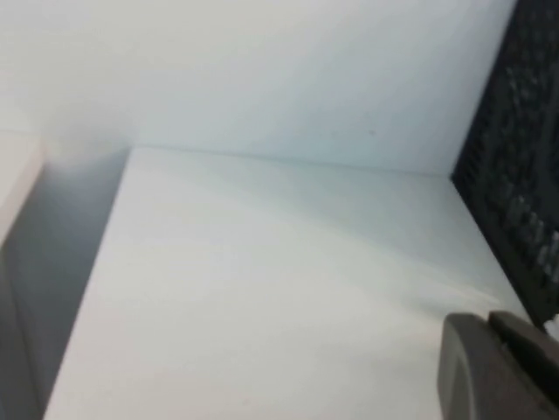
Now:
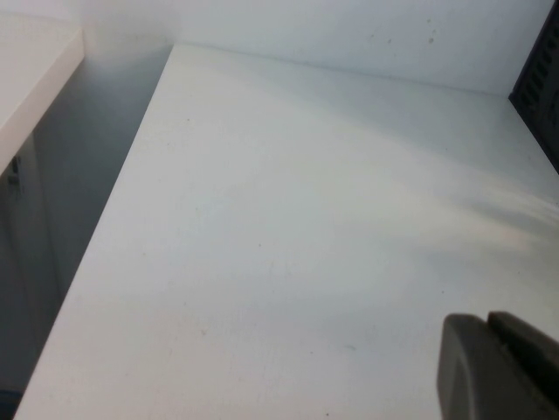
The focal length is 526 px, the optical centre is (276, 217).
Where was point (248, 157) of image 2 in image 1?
[204, 271]
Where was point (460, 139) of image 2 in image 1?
[405, 229]
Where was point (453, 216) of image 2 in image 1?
[397, 318]
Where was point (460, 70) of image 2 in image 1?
[404, 155]
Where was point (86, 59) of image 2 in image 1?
[47, 166]
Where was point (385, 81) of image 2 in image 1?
[335, 170]
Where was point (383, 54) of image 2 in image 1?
[331, 145]
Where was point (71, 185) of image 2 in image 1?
[39, 277]
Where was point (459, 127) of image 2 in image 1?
[404, 215]
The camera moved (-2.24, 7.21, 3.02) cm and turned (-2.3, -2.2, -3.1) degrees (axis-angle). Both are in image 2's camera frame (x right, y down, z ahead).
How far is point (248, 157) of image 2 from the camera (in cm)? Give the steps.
Same point in image 1: (204, 271)
Lens distortion: small
With the camera's turn undone = (204, 271) rotated by (2.3, 2.2, 3.1) degrees = (222, 246)
Shift in y = 246 - 157 = 89 px
Pixels from centre = 246 - 217 = 29 px
Depth = (focal length * move down - pixels from centre * move ahead) / shift = (526 * 7.21 - 29 * 3.02) / 89 = (3792.46 - 87.58) / 89 = 3704.88 / 89 = 41.6 cm
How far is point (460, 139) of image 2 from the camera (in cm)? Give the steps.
Same point in image 1: (405, 229)
Lens distortion: small
With the camera's turn undone = (405, 229) rotated by (2.3, 2.2, 3.1) degrees = (426, 215)
Shift in y = 215 - 139 = 76 px
Pixels from centre = 215 - 217 = -2 px
Depth = (focal length * move down - pixels from centre * move ahead) / shift = (526 * 7.21 - (-2) * 3.02) / 76 = (3792.46 - (-6.04)) / 76 = 3798.5 / 76 = 50.0 cm
